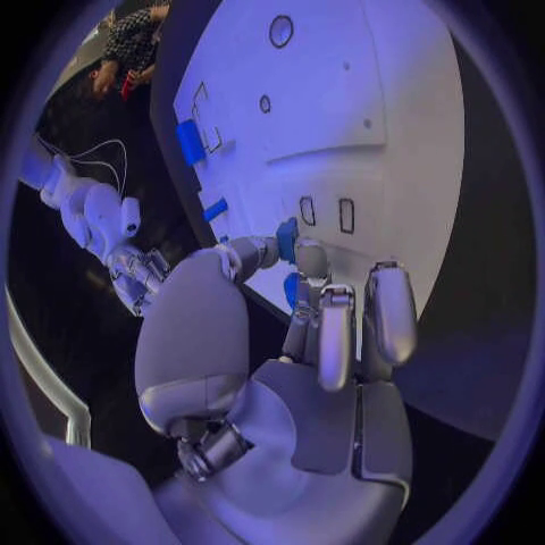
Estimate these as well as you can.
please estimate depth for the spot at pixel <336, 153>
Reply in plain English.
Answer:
Roughly 9.5cm from the viewpoint.
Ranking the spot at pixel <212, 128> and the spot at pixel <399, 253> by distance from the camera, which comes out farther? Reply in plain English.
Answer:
The spot at pixel <212, 128> lies farther out.
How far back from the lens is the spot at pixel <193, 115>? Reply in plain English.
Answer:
Looks like 16.8cm.
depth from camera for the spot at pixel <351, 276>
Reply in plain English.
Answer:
About 14.5cm.
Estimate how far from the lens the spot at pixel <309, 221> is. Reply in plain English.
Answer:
That's 14.0cm.
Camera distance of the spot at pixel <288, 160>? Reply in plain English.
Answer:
Depth: 12.5cm.
